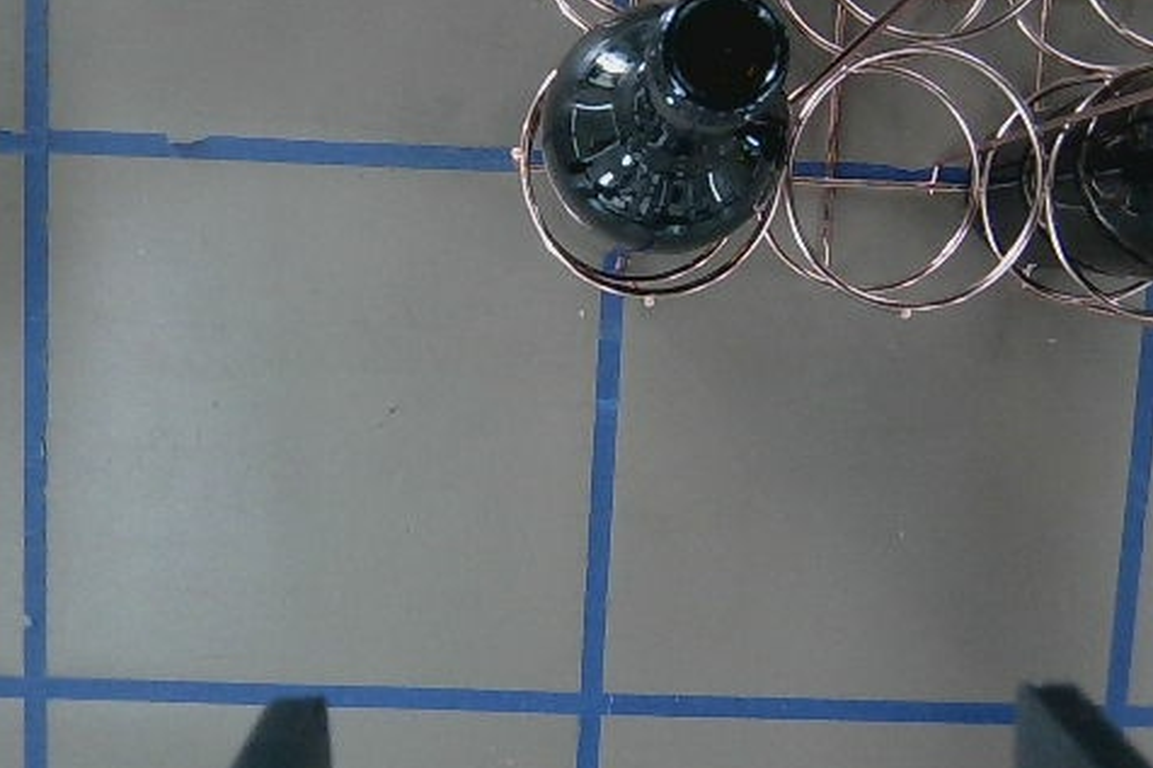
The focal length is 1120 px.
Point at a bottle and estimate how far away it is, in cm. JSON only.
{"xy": [664, 107], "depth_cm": 23.5}
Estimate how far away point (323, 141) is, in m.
0.47
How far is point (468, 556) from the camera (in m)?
0.49
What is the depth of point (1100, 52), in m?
0.48
